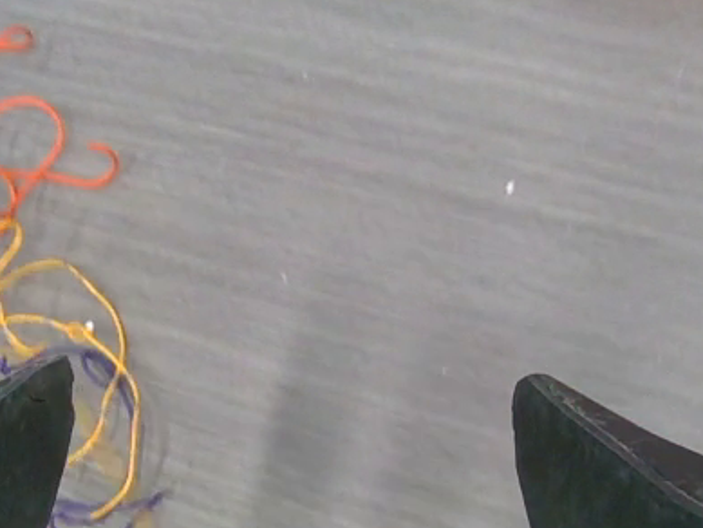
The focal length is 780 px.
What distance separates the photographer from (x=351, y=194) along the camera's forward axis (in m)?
0.306

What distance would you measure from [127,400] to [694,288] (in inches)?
8.44

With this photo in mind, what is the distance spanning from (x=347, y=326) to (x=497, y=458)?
0.237 feet

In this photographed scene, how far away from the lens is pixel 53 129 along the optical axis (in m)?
0.328

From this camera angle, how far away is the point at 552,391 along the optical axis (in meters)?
0.132

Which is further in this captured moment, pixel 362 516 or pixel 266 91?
pixel 266 91

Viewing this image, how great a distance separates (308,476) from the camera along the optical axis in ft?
0.936

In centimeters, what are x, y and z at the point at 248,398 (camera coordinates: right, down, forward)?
(-4.0, 5.1, 29.4)

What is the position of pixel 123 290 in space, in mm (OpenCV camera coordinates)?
(-92, 11, 309)

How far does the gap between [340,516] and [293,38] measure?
189mm

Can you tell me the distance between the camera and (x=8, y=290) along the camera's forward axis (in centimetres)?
31.5

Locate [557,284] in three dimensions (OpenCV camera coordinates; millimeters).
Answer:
(74, 8, 289)

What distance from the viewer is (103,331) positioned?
1.006 ft

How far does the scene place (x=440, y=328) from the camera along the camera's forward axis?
29.1 centimetres

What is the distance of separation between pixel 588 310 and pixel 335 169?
0.109 meters

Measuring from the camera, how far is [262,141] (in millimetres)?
315

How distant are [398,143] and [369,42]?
0.146 ft

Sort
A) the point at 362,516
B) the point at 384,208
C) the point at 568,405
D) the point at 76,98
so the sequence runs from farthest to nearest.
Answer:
the point at 76,98 → the point at 384,208 → the point at 362,516 → the point at 568,405

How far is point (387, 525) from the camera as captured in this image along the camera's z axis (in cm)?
27.8

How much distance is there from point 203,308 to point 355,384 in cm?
6.7

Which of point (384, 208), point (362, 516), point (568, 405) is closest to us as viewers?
point (568, 405)

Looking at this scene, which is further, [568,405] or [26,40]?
[26,40]

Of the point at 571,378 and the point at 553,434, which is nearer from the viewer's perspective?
the point at 553,434
